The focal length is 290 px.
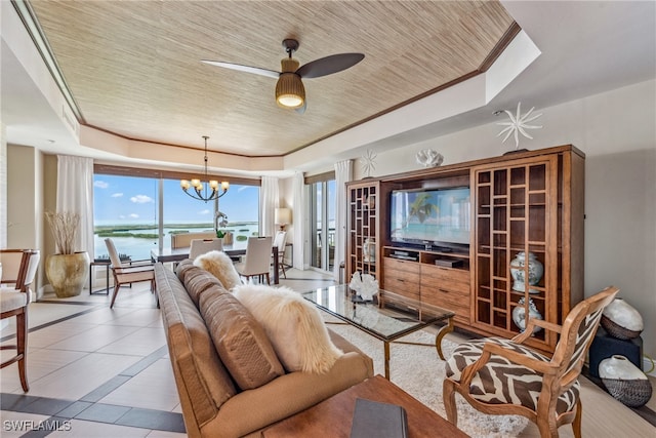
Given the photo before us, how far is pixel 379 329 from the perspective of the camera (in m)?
2.12

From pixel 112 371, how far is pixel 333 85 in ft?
10.8

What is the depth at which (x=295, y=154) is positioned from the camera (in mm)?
6051

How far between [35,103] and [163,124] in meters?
1.69

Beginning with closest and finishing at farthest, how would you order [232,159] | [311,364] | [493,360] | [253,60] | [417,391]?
[311,364], [493,360], [417,391], [253,60], [232,159]

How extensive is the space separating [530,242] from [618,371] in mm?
1026

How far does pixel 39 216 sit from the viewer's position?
14.6ft

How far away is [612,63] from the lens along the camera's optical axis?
6.51ft

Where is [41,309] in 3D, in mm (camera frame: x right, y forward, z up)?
(-3844, 3840, -1210)

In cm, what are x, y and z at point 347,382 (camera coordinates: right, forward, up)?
(9, 129, -73)

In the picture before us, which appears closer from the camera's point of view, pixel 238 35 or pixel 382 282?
pixel 238 35

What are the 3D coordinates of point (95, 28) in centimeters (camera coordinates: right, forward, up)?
(-171, 211, 140)

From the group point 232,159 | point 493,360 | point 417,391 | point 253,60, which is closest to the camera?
point 493,360

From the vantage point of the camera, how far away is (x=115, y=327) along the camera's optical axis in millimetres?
3230

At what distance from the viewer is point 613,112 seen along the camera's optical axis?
2400 mm

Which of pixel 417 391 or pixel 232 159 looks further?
pixel 232 159

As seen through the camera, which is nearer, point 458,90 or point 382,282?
point 458,90

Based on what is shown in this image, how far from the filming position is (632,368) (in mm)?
1972

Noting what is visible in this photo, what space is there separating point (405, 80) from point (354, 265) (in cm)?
274

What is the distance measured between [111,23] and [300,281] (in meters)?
4.59

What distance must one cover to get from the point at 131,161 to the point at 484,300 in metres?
6.19

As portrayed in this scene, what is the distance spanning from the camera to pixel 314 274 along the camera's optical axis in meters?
6.32

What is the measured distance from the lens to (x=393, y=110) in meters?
3.70
